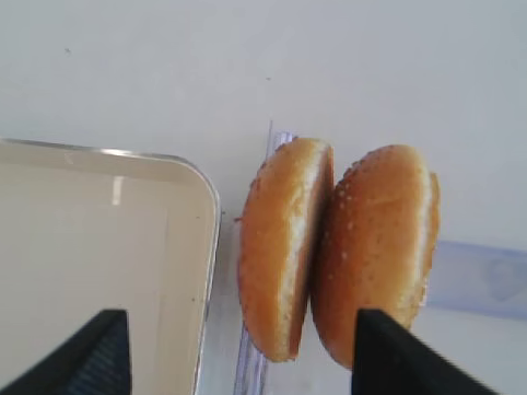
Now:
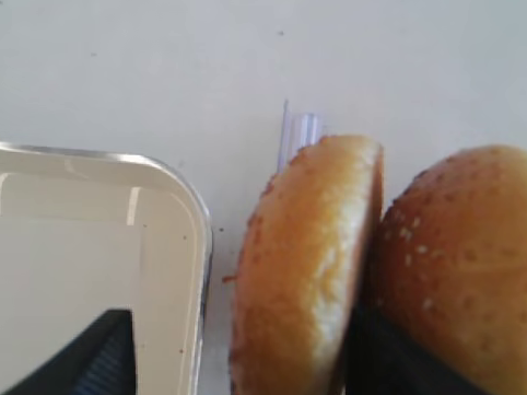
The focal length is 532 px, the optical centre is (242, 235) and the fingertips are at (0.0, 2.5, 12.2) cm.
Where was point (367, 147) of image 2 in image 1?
[321, 143]
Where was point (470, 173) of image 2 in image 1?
[376, 157]
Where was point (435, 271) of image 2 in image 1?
[355, 207]
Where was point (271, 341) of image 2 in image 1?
[264, 241]
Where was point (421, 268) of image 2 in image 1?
[348, 207]
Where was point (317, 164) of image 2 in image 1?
[292, 148]
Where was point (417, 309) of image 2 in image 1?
[345, 229]
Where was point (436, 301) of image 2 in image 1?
[355, 222]
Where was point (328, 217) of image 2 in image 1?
[297, 173]
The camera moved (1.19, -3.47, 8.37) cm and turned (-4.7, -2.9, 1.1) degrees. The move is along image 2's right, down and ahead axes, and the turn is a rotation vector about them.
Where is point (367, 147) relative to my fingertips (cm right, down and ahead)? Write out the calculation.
In image 1: (321, 143)
Lens distortion: small
With the camera's turn undone = (321, 143) rotated by (4.7, 2.9, -1.1) degrees = (348, 94)
Disparity in y = 94 − 147 = -53 px
Pixels from centre = 94 − 235 = -141 px
Depth = (focal length × move down − pixels from centre × move ahead) ÷ disparity = (532 × (-3.47) − (-141) × 8.37) ÷ (-53) = (-1846.04 − (-1180.17)) ÷ (-53) = -665.87 ÷ (-53) = 12.6 cm
Right of the camera = (x − centre x) × depth ÷ focal length = (367 − 242) × 12.6 ÷ 532 = 3.0 cm
Down from the camera = (y − centre y) × depth ÷ focal length = (147 − 235) × 12.6 ÷ 532 = -2.1 cm
Offset = (right, down, depth) − fingertips = (3.0, -2.1, 12.6) − (0.0, 2.5, 12.2) = (3.0, -4.6, 0.4) cm
Would the fingertips close on that exact spot? no
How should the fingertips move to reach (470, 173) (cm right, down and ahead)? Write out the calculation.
In image 1: (376, 157)
Lens distortion: small
With the camera's turn undone = (376, 157) rotated by (4.7, 2.9, -1.1) degrees = (405, 107)
Disparity in y = 107 − 173 = -66 px
Pixels from centre = 107 − 235 = -128 px
Depth = (focal length × move down − pixels from centre × move ahead) ÷ disparity = (532 × (-3.47) − (-128) × 8.37) ÷ (-66) = (-1846.04 − (-1071.36)) ÷ (-66) = -774.68 ÷ (-66) = 11.7 cm
Right of the camera = (x − centre x) × depth ÷ focal length = (470 − 242) × 11.7 ÷ 532 = 5.0 cm
Down from the camera = (y − centre y) × depth ÷ focal length = (173 − 235) × 11.7 ÷ 532 = -1.4 cm
Offset = (right, down, depth) − fingertips = (5.0, -1.4, 11.7) − (0.0, 2.5, 12.2) = (5.0, -3.9, -0.5) cm
Would the fingertips close on that exact spot? no
